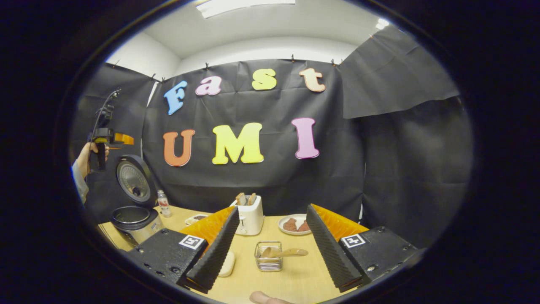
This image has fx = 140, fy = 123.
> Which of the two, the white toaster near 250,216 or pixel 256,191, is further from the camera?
pixel 256,191
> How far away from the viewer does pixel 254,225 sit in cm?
about 51.0 cm
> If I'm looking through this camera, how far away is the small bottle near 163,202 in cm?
about 55.4 cm
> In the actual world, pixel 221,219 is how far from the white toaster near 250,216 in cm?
about 45.4 cm
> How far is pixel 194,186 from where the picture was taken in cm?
about 82.8 cm
